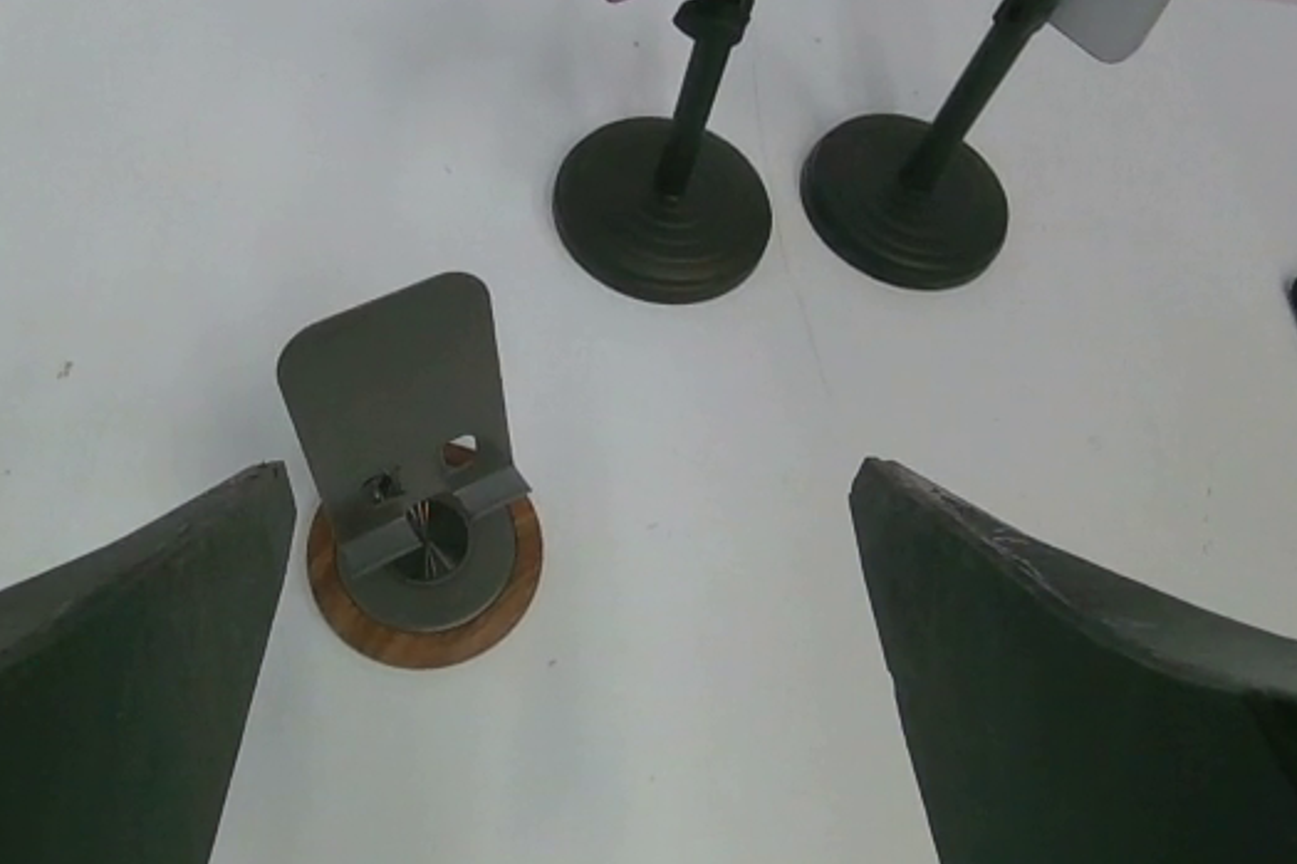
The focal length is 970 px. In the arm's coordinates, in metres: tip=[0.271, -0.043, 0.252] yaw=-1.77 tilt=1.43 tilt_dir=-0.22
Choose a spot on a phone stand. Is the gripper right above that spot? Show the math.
Phone stand: pixel (902, 196)
Spot straight below the gripper: (495, 741)
Error right in the image ≈ 0.205 m
Error up in the image ≈ 0.270 m
Image right, in the arm's axes = (cos(yaw), sin(yaw)) = (cos(-1.77), sin(-1.77)) = (-0.198, -0.980)
Image up, in the arm's axes = (-sin(yaw), cos(yaw)) = (0.980, -0.198)
Move = error right × image right + error up × image up = 0.205 × (-0.198, -0.980) + 0.270 × (0.980, -0.198) = (0.224, -0.254) m
Goal = tip + move = (0.271, -0.043) + (0.224, -0.254) = (0.495, -0.297) m
Length of the move = √(0.224² + (-0.254)²) = 0.339 m
Lined up (within 0.02 m)? 0.339 ≥ 0.02, so no
